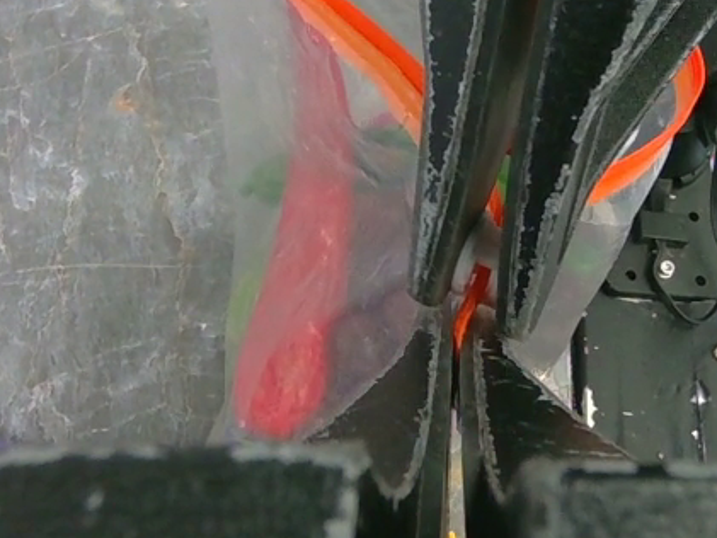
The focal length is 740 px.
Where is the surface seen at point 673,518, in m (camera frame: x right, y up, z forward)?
(0.014, -0.011, 0.031)

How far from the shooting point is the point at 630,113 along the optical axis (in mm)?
119

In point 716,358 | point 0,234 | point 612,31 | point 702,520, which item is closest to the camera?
point 702,520

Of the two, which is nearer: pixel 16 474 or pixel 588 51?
pixel 16 474

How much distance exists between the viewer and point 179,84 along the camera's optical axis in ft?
1.50

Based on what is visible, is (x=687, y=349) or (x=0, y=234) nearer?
(x=687, y=349)

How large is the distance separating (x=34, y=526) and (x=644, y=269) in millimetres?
396

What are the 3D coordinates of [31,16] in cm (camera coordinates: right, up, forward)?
(-20.1, 15.8, 48.1)

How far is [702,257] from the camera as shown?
1.282 feet

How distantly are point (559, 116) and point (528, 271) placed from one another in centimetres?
2.5

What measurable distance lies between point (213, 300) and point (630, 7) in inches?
13.48

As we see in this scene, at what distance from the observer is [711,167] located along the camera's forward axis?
40.9 cm

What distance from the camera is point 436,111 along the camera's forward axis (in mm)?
100

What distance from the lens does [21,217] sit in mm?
427

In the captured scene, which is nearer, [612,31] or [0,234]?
[612,31]

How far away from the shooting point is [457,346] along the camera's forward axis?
116 mm

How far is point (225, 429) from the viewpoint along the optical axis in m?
0.37

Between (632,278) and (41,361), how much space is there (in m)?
0.31

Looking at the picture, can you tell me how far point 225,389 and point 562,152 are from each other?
0.31 m

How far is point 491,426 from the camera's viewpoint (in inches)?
3.27

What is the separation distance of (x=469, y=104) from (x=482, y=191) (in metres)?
0.02

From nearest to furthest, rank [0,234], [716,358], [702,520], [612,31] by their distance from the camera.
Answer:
1. [702,520]
2. [612,31]
3. [716,358]
4. [0,234]

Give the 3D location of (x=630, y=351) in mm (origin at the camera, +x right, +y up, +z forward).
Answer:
(146, -44, 380)
